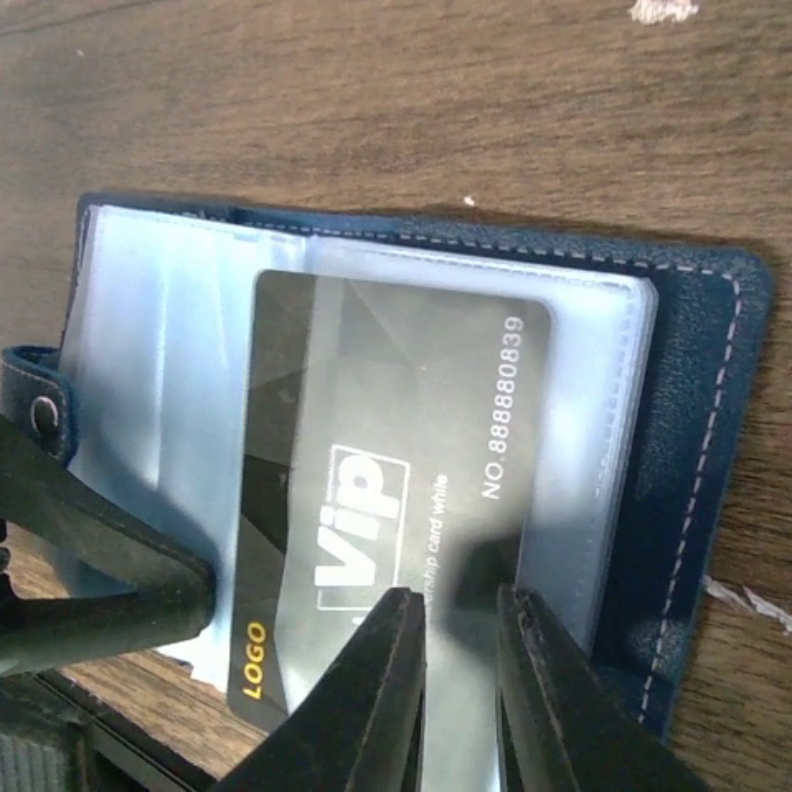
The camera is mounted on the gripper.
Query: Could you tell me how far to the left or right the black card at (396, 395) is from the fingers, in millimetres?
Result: left: 10
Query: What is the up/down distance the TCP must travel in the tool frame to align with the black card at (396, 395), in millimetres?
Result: up: 29
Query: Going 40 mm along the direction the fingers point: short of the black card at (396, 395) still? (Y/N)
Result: N
